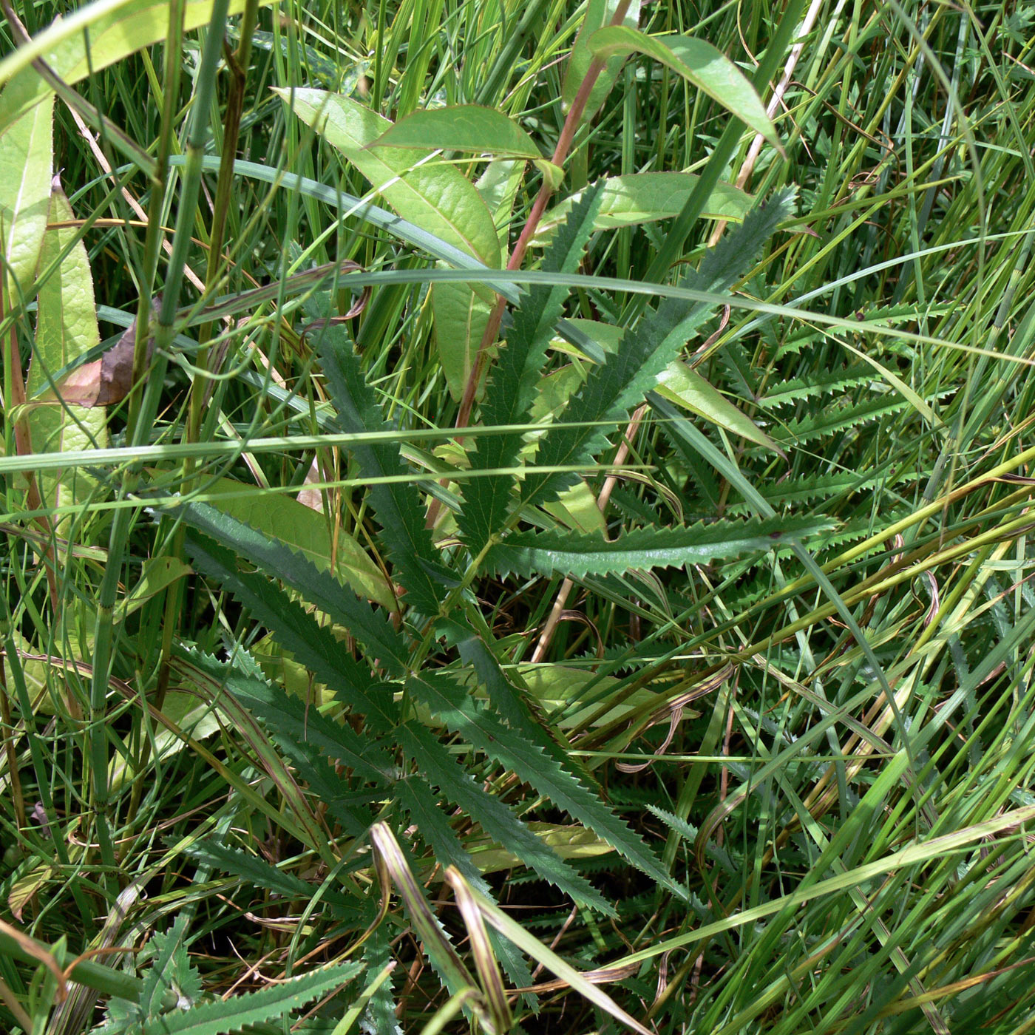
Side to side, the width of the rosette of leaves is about 0.152m.
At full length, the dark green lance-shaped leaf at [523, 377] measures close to 0.087m.
